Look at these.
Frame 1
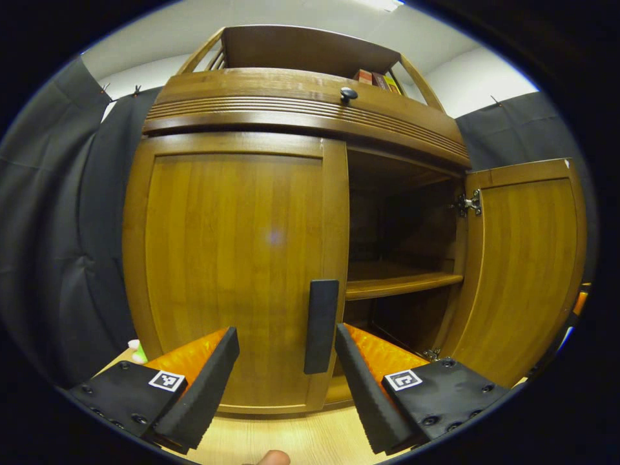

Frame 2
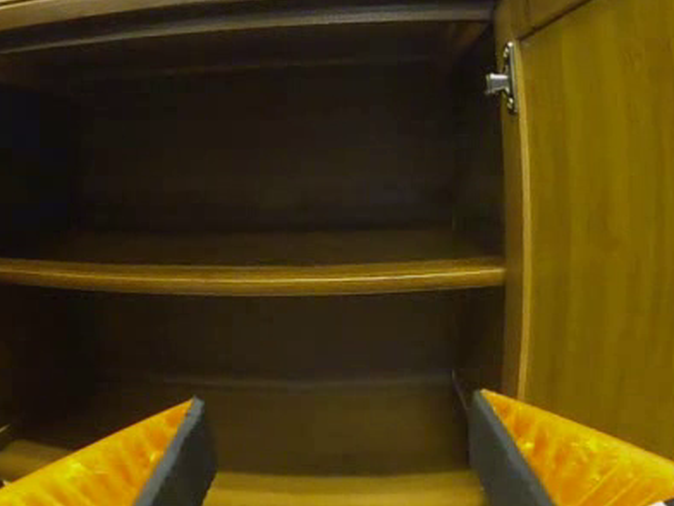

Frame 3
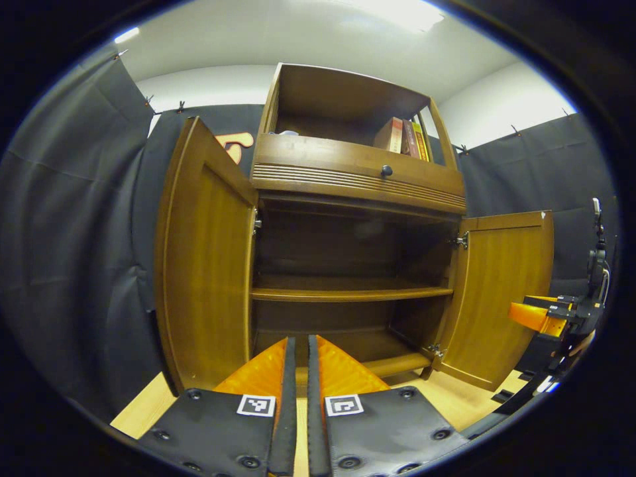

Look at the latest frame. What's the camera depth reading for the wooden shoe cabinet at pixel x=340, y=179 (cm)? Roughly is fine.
The depth is 42 cm.
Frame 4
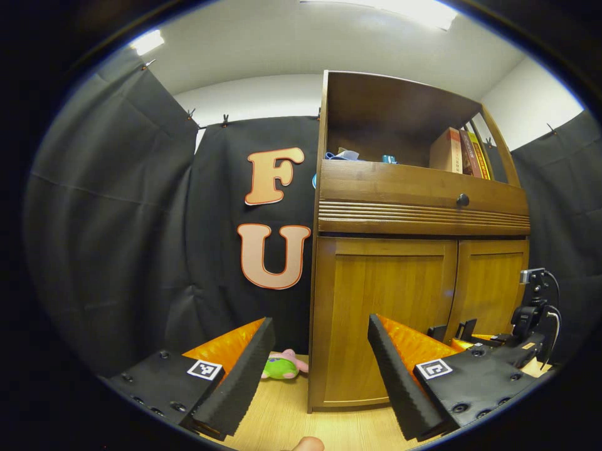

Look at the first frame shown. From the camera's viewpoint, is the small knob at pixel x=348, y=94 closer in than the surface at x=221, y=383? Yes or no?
No
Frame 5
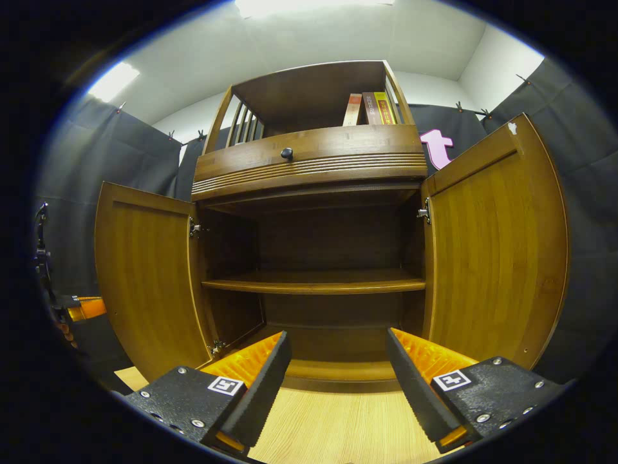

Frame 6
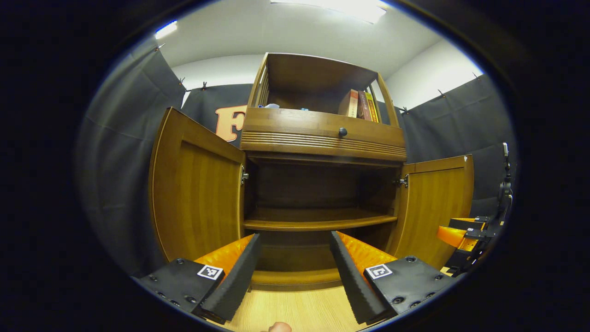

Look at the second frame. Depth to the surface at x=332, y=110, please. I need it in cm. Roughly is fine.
Around 74 cm.
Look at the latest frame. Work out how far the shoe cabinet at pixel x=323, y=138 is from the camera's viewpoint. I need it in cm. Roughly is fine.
Somewhere near 39 cm.
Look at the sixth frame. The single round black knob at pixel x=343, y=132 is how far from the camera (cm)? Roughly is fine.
I'd estimate 39 cm.
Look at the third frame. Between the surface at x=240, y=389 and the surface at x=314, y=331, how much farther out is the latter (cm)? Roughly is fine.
74 cm farther.
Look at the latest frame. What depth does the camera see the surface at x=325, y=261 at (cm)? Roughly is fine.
Approximately 59 cm.
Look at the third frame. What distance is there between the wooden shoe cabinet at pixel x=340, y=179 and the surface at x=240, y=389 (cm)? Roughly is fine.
About 42 cm.
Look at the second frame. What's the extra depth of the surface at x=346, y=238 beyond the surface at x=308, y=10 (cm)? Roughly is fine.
My estimate is 25 cm.
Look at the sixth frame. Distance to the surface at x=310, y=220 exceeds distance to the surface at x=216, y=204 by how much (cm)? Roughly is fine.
It's 23 cm farther away.
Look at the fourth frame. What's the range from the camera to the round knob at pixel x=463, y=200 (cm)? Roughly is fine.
Estimated at 28 cm.
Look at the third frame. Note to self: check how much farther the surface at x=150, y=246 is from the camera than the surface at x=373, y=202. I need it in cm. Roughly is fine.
Estimated 27 cm.
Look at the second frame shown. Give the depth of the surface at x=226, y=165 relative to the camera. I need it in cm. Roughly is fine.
77 cm.
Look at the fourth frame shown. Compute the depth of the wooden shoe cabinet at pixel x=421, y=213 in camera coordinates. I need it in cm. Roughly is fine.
It's about 30 cm away.
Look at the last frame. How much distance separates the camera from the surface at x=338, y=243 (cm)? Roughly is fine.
It's 12 cm away.
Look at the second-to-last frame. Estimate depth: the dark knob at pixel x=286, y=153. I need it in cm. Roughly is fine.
Estimated at 39 cm.
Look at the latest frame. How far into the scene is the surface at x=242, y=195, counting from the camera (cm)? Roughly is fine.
Around 36 cm.
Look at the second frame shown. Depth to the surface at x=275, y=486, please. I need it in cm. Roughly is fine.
Somewhere near 57 cm.
